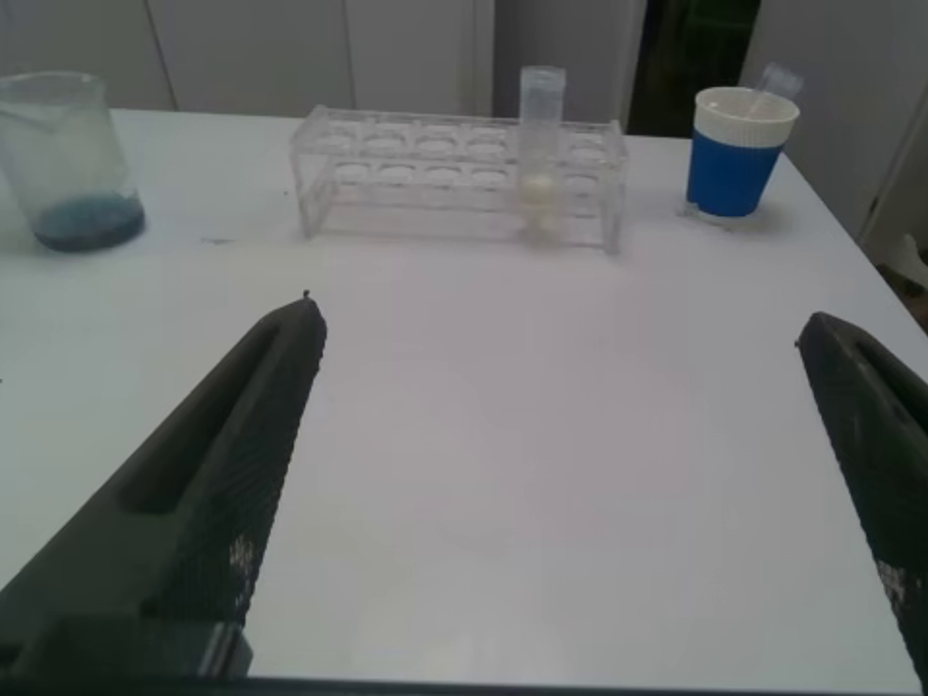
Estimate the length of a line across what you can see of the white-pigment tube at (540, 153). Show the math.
Real size: about 12.3 cm
Endpoints: (537, 242), (543, 66)
Size in pixels = sqrt((543 - 537)^2 + (242 - 66)^2) = 176 px
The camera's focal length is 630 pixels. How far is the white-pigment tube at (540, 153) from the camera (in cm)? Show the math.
Distance = focal length * real size / size in pixels = 630 * 12.3 / 176 = 44.0 cm
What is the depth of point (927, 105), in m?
1.358
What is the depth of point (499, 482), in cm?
30.5
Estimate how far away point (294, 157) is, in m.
0.438
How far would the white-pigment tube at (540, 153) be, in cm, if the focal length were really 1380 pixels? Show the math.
Distance = focal length * real size / size in pixels = 1380 * 12.3 / 176 = 96.4 cm
